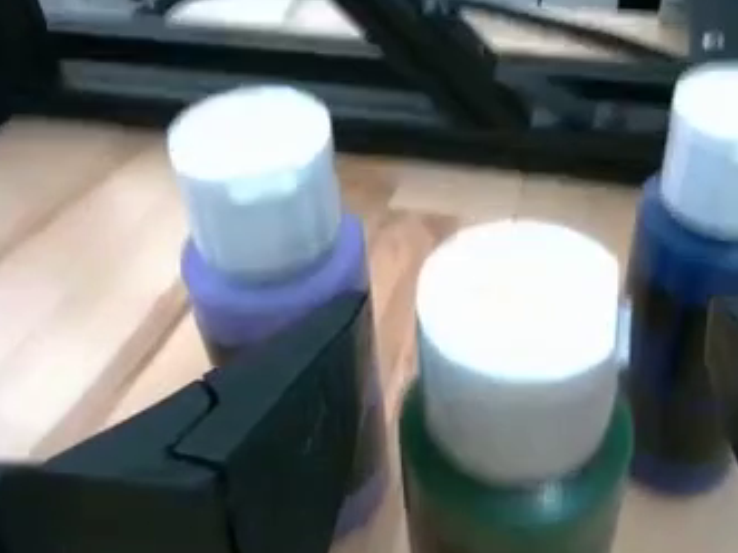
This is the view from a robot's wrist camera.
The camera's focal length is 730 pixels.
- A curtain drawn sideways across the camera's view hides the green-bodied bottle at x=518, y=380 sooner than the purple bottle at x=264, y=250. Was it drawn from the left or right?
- right
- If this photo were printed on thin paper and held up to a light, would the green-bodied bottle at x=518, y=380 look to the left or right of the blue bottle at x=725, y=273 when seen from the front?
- left
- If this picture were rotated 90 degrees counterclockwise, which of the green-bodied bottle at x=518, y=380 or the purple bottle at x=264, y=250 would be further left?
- the purple bottle
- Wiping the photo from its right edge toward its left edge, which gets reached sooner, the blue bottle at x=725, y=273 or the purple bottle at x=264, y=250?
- the blue bottle
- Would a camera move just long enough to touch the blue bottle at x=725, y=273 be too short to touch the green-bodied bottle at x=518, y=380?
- no
